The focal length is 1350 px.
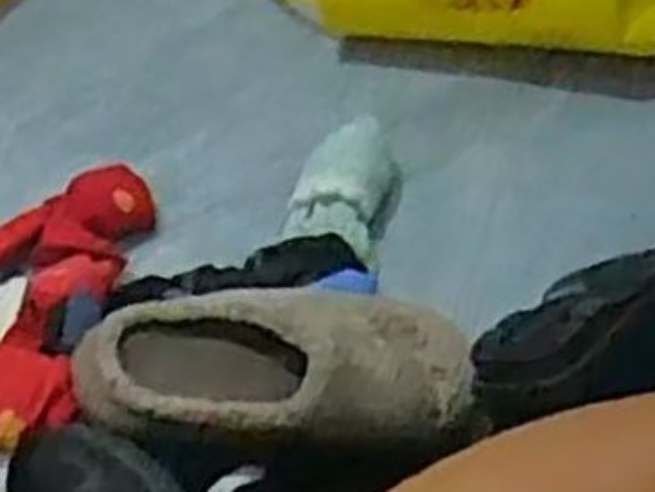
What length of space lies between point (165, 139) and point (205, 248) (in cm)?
10.0

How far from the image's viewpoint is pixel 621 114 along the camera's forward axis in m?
1.172

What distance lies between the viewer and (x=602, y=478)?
0.384 metres

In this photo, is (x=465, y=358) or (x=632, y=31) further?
(x=632, y=31)

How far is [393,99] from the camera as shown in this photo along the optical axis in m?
1.166

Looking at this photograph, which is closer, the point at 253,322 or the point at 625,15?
the point at 253,322

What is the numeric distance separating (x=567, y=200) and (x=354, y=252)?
0.197 m

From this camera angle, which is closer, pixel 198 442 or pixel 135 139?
pixel 198 442

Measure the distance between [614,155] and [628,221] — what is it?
0.201 ft

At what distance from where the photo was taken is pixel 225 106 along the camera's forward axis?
45.06 inches

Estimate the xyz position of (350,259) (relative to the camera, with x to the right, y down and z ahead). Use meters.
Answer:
(0.018, 0.010, 1.027)

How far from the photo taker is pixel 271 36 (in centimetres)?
121.2

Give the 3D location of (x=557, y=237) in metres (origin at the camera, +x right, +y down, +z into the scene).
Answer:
(0.191, -0.007, 1.113)

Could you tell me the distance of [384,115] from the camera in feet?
3.720

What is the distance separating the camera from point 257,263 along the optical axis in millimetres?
1020

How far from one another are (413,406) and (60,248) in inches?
13.04

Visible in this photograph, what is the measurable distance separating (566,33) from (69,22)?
1.419 feet

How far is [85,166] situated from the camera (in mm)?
1103

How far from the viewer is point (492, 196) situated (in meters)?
1.109

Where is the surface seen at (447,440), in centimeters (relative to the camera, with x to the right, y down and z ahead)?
(7.9, 12.8, 88.7)

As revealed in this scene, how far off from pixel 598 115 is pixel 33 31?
49.7 centimetres
